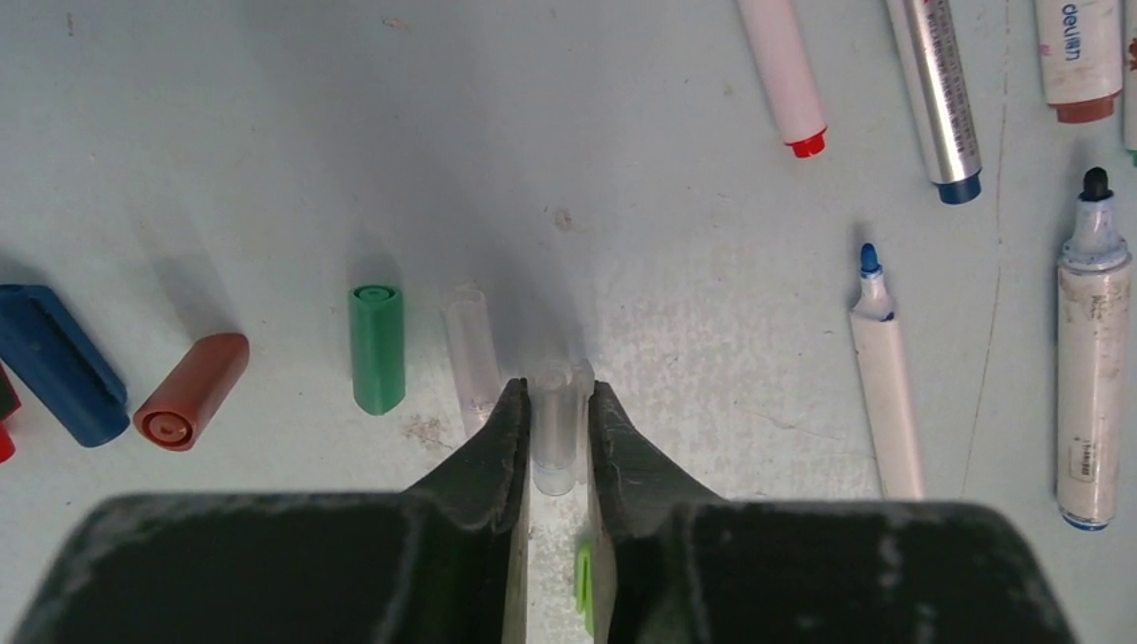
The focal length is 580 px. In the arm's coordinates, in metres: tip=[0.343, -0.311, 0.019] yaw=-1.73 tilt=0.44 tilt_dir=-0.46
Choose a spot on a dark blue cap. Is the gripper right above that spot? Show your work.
Dark blue cap: at (48, 352)
Spot straight below the gripper: (560, 381)
Error right in the image ≈ -0.116 m
Error up in the image ≈ 0.020 m
Image right, in the arm's axes = (cos(yaw), sin(yaw)) = (cos(-1.73), sin(-1.73)) = (-0.159, -0.987)
Image up, in the arm's axes = (-sin(yaw), cos(yaw)) = (0.987, -0.159)
Move = error right * image right + error up * image up = -0.116 * (-0.159, -0.987) + 0.020 * (0.987, -0.159) = (0.038, 0.111) m
Target = tip + move = (0.343, -0.311) + (0.038, 0.111) = (0.381, -0.200) m
Length of the move = sqrt(0.038^2 + 0.111^2) = 0.117 m
Lined up (within 0.02 m)? 0.117 >= 0.02, so no
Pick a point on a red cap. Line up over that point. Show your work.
Red cap: at (176, 412)
Spot straight below the gripper: (560, 381)
Error right in the image ≈ -0.081 m
Error up in the image ≈ 0.015 m (as if seen from straight overhead; perspective puts the point's pixel below the landing spot)
Image right, in the arm's axes = (cos(yaw), sin(yaw)) = (cos(-1.73), sin(-1.73)) = (-0.159, -0.987)
Image up, in the arm's axes = (-sin(yaw), cos(yaw)) = (0.987, -0.159)
Move = error right * image right + error up * image up = -0.081 * (-0.159, -0.987) + 0.015 * (0.987, -0.159) = (0.028, 0.078) m
Target = tip + move = (0.343, -0.311) + (0.028, 0.078) = (0.371, -0.233) m
Length of the move = sqrt(0.028^2 + 0.078^2) = 0.083 m
Lined up before moving (within 0.02 m)? 0.083 >= 0.02, so no
